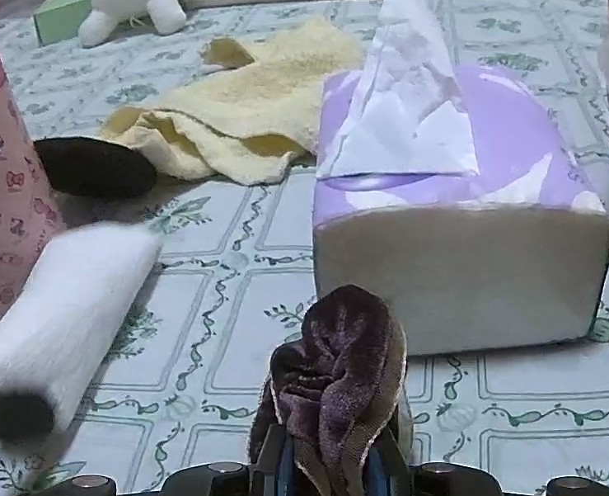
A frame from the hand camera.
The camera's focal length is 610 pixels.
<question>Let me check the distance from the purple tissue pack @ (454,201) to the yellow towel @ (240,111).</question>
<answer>22.8 centimetres</answer>
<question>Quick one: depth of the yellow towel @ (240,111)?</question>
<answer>38.3 centimetres</answer>
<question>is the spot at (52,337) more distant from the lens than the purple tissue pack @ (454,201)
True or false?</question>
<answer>true</answer>
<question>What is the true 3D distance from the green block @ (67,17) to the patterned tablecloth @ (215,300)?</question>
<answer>57.6 centimetres</answer>
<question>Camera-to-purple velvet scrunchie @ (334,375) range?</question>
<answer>12.7 centimetres</answer>
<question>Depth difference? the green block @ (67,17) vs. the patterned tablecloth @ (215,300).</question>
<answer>41.5 centimetres</answer>
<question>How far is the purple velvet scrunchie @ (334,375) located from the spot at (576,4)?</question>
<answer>53.8 centimetres</answer>
